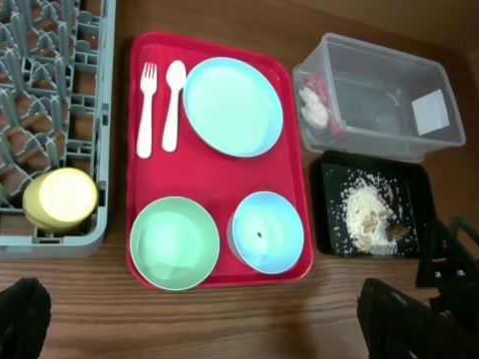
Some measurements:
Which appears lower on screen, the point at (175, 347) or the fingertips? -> The point at (175, 347).
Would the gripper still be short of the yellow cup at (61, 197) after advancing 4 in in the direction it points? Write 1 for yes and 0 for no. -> 1
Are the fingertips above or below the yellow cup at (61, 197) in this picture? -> Below.
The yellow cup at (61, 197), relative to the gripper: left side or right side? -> Left.
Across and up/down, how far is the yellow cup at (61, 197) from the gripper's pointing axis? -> Left 5.7 in, down 3.5 in.
